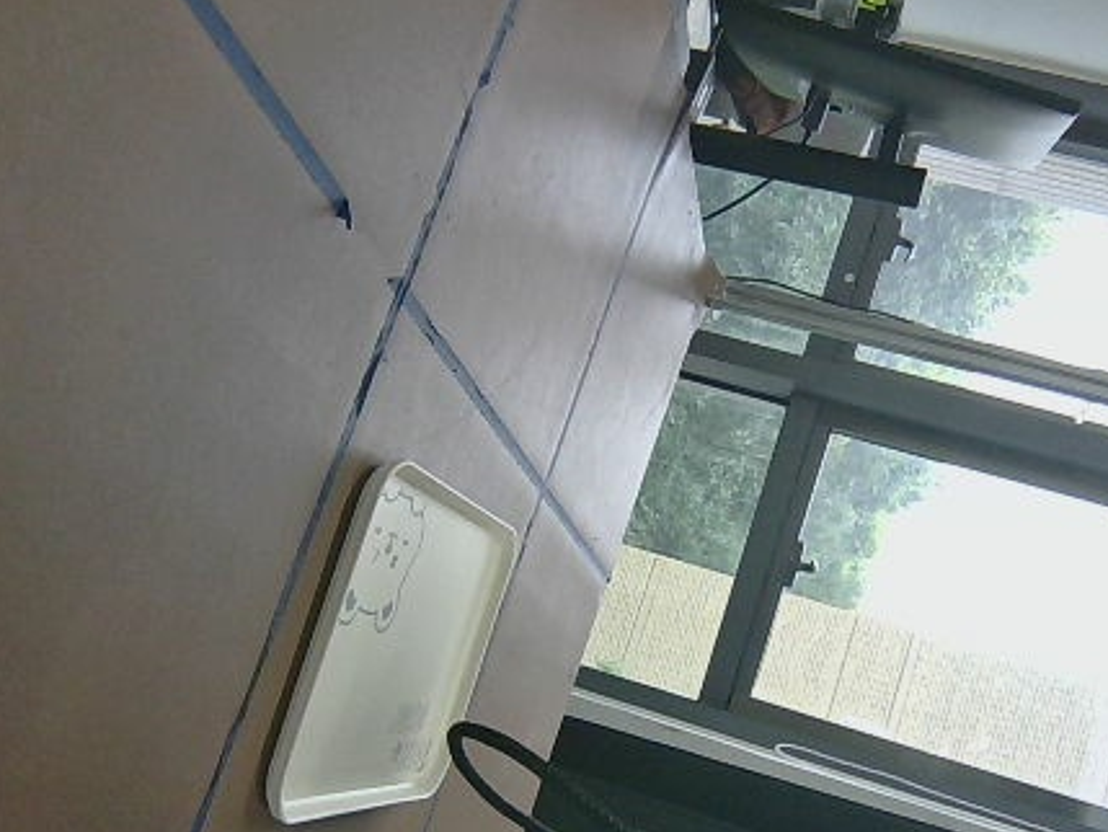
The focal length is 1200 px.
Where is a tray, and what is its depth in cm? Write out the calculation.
Location: (419, 582)
Edge pixels: (342, 813), (449, 489)
Apparent span = √((449 − 342)² + (813 − 489)²) = 341 px
True span ≈ 22.7 cm
Distance = focal length × true span / apparent span = 1200 × 22.7 / 341 = 79.9 cm
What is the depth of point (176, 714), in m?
0.565
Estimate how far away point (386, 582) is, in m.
0.769
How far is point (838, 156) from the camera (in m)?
1.244
